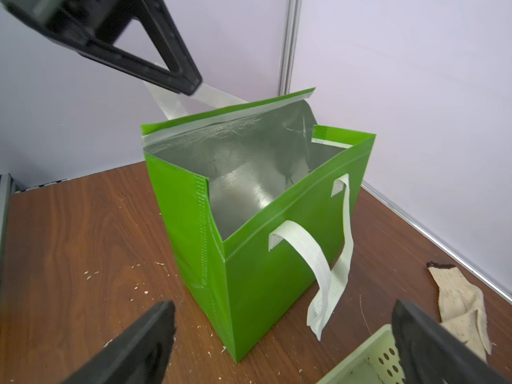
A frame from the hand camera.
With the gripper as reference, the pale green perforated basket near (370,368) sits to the right.
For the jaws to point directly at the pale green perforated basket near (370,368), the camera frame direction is down.
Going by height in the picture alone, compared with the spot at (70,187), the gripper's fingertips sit lower.
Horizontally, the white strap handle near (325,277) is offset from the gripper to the right.
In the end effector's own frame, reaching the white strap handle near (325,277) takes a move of 49 mm right, 86 mm down and 97 mm forward.
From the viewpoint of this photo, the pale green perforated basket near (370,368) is 330 mm away.
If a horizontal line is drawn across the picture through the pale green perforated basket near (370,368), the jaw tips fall above it.
